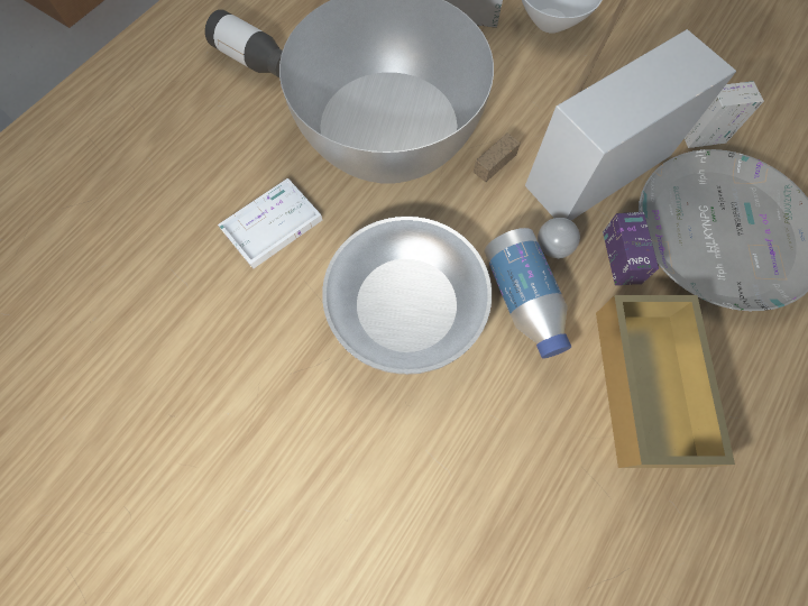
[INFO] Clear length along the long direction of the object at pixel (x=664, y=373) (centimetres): 14.0 centimeters
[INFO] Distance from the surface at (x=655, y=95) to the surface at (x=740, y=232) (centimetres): 20.1 centimeters
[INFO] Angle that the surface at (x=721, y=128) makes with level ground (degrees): 90 degrees
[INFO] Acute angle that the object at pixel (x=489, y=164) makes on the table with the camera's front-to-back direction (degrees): 45 degrees
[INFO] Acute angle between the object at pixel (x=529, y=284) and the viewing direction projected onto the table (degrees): 18 degrees
